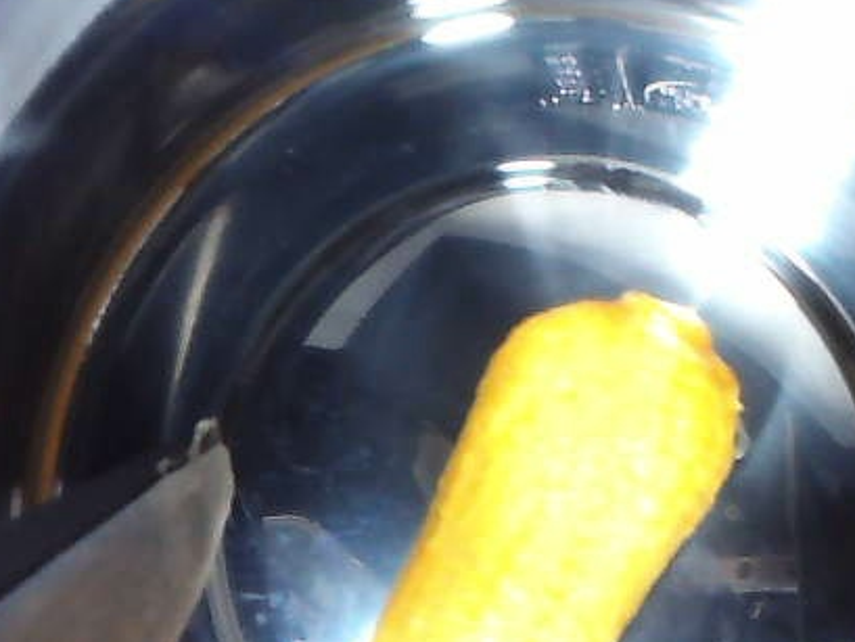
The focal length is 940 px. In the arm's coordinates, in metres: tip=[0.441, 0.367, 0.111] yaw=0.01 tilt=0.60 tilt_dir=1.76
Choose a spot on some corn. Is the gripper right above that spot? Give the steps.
Corn: pixel (557, 540)
Where the gripper would land: (559, 448)
Offset right in the picture ≈ 0.001 m
Offset up in the picture ≈ -0.012 m
Picture right, in the arm's axes = (cos(yaw), sin(yaw)) = (cos(0.01), sin(0.01)) = (1.000, 0.010)
Picture up, in the arm's axes = (-sin(yaw), cos(yaw)) = (-0.010, 1.000)
Move = offset right × picture right + offset up × picture up = 0.001 × (1.000, 0.010) + (-0.012) × (-0.010, 1.000) = (0.001, -0.012) m
Target = tip + move = (0.441, 0.367) + (0.001, -0.012) = (0.442, 0.355) m
Distance to move = √(0.001² + (-0.012)²) = 0.012 m
Lined up (within 0.02 m)? 0.012 < 0.02, so yes
